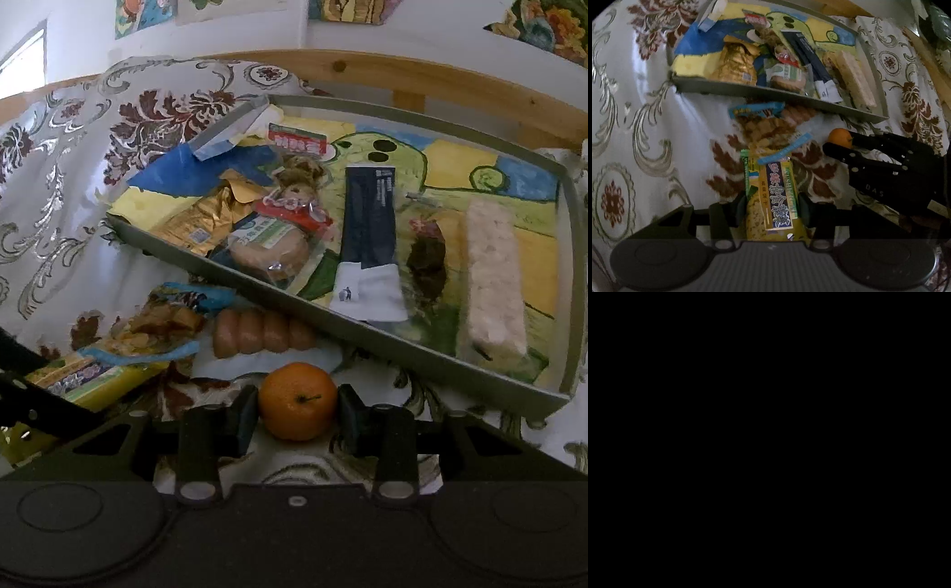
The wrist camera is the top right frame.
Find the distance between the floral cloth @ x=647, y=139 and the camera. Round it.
Approximately 14 cm

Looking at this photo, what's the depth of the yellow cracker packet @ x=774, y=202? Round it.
Approximately 13 cm

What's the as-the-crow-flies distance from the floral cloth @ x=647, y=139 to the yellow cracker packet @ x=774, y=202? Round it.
Approximately 15 cm

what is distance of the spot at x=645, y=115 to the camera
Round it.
Approximately 14 cm

